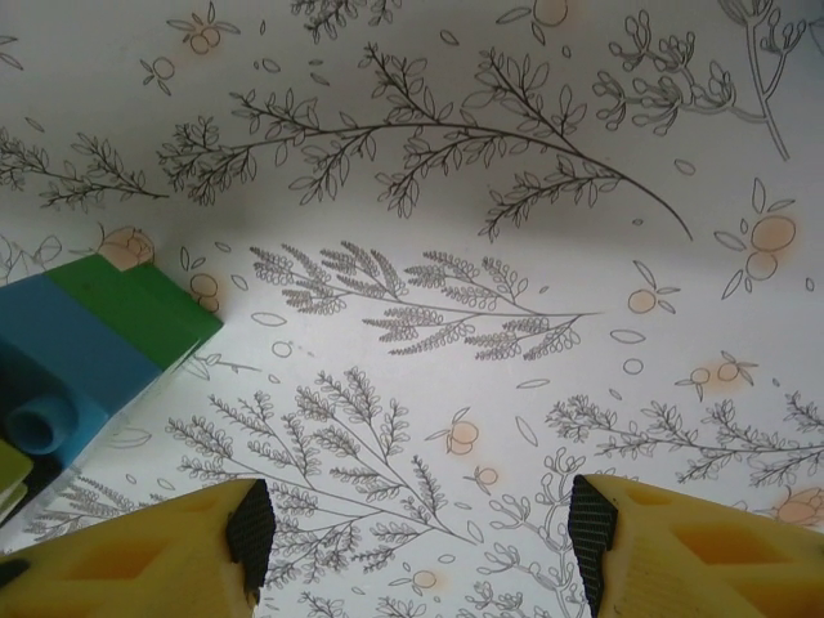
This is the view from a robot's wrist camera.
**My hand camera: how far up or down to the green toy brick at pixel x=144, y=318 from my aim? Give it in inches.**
up: 0.4 inches

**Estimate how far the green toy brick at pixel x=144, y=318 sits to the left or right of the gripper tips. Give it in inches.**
left: 3.0 inches

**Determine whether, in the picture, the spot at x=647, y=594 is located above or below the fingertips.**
below

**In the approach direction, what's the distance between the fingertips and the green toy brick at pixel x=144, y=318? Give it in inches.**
2.2 inches

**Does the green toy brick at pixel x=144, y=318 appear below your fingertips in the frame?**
no

